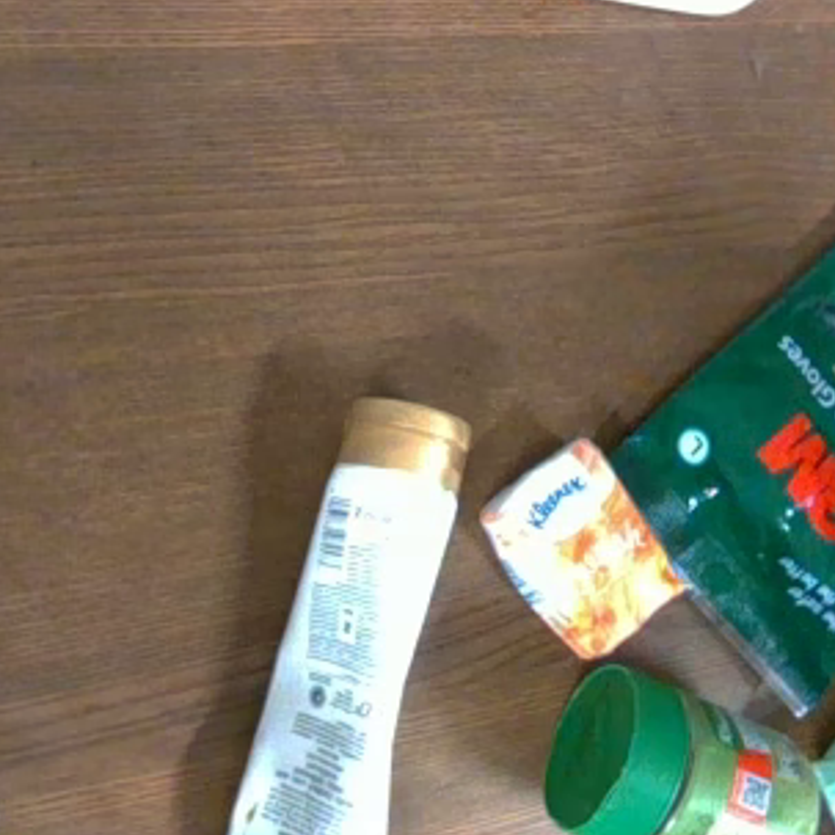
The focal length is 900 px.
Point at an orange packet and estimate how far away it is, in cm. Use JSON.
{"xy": [574, 538], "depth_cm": 35.2}
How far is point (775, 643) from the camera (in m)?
0.388
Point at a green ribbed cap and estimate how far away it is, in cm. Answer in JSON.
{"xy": [615, 770], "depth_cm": 31.5}
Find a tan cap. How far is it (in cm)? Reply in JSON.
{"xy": [403, 436], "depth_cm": 32.2}
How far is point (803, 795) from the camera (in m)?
0.328
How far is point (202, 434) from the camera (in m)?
0.349
